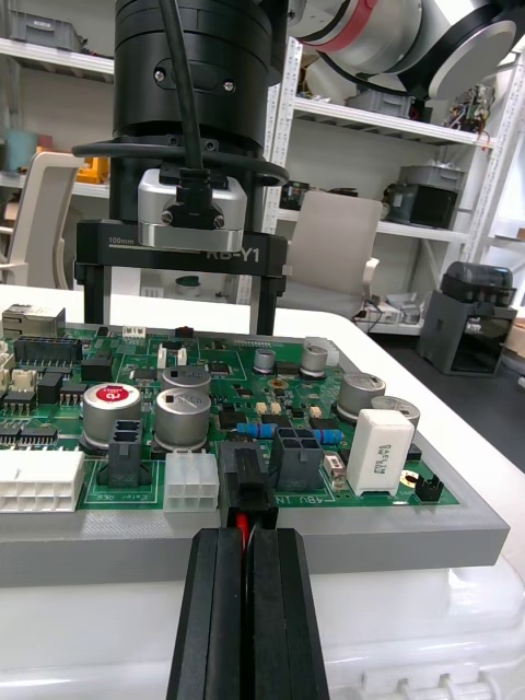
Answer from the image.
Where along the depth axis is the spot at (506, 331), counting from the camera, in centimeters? Depth: 286.0 centimeters.
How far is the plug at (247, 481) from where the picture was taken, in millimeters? Approximately 107 millimeters.
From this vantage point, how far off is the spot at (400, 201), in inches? The depth is 109.6 inches.
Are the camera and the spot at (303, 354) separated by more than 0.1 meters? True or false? True.
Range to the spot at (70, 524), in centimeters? 10.5 centimeters, roughly.
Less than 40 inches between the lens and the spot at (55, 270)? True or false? False.
